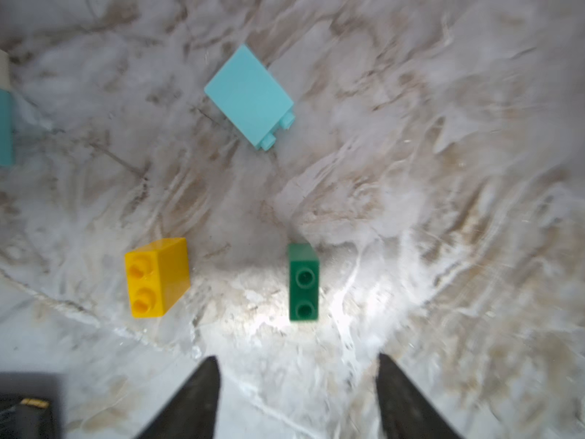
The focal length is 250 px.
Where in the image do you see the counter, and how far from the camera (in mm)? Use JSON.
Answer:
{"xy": [483, 190], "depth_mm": 171}

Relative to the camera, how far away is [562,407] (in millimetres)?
192

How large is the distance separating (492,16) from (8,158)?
0.309m

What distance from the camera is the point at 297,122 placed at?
16.0 cm

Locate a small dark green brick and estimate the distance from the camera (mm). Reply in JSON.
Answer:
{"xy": [304, 283], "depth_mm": 124}

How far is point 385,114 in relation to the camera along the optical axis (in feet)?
0.534

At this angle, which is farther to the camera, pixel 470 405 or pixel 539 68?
pixel 470 405

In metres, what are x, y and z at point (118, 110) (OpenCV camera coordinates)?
(-0.105, -0.062, 0.155)

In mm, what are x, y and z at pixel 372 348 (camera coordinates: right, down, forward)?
(60, 90, 178)

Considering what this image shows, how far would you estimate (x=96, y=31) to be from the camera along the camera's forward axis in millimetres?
150

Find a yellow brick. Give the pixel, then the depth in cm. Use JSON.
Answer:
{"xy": [157, 278], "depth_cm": 12.6}

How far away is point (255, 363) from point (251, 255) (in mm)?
75

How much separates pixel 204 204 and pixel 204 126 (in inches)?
1.81

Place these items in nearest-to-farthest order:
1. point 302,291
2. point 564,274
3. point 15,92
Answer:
point 302,291, point 15,92, point 564,274

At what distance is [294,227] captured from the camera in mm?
167

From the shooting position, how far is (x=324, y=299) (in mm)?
172

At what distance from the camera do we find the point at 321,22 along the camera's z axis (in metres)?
0.156

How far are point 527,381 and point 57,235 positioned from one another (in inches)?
14.04

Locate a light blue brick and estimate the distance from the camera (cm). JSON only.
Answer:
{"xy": [247, 95], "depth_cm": 14.2}

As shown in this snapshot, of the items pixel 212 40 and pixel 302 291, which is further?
pixel 212 40

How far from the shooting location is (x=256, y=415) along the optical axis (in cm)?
17.8
